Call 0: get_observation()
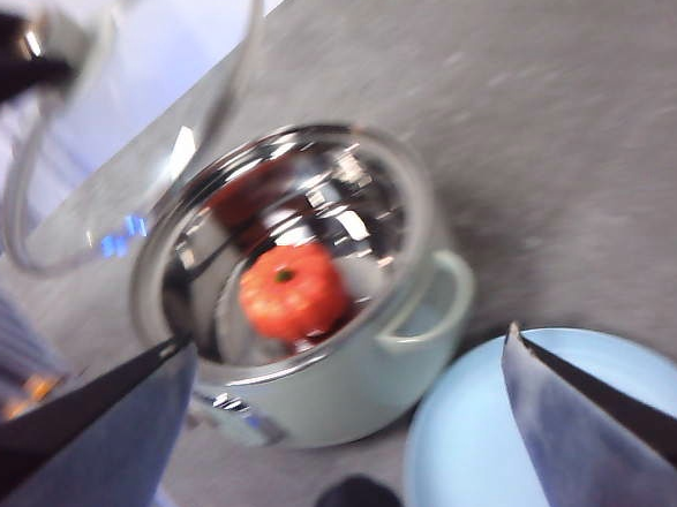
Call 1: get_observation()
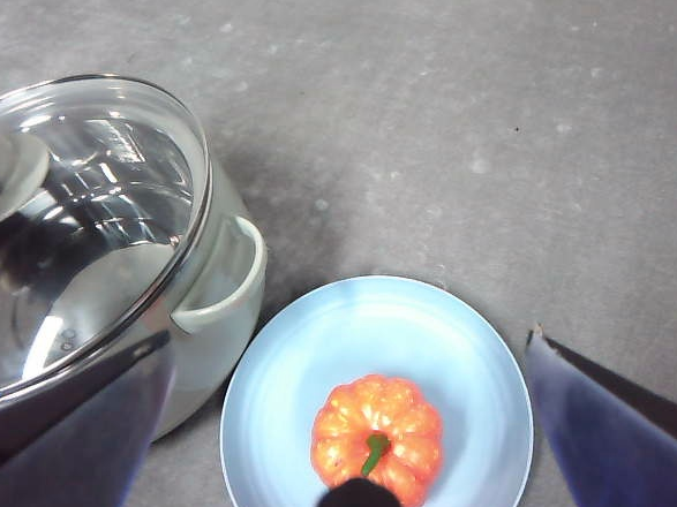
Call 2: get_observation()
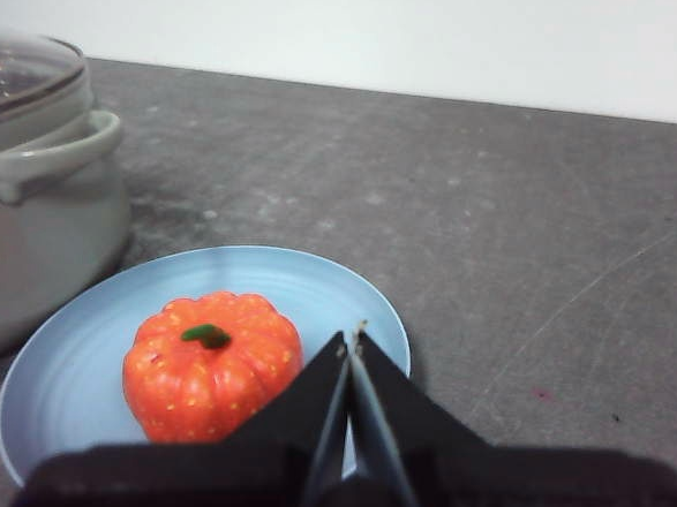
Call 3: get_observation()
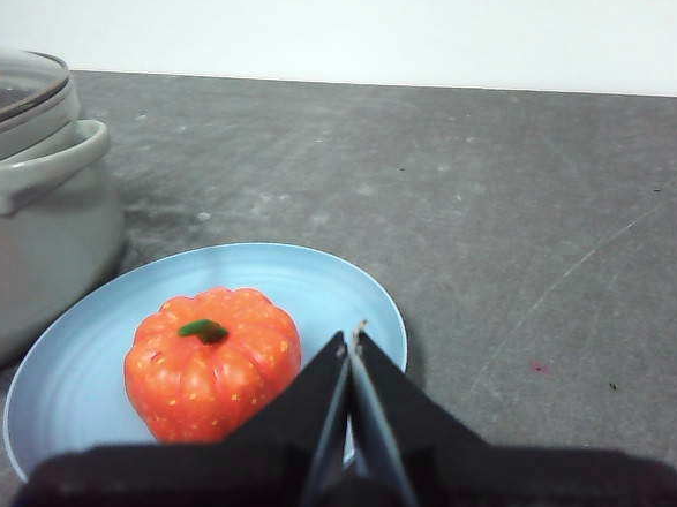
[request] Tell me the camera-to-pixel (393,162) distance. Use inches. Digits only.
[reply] 20.7
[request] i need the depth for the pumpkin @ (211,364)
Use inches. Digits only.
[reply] 8.9
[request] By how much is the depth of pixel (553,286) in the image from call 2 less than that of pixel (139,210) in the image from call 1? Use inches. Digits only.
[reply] 2.5
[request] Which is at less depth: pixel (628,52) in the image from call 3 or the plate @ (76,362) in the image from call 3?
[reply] plate @ (76,362) in the image from call 3
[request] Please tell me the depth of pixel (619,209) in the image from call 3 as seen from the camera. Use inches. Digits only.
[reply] 16.6
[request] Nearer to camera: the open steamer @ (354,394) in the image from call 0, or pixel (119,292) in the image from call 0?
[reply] open steamer @ (354,394) in the image from call 0
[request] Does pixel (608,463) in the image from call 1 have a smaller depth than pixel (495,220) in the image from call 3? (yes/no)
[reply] Yes
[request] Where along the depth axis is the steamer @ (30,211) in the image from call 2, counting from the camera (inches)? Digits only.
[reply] 10.5
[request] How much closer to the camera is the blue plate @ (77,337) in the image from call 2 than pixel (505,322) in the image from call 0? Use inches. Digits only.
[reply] 4.6
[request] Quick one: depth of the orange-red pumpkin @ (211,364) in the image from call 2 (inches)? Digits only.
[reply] 8.8
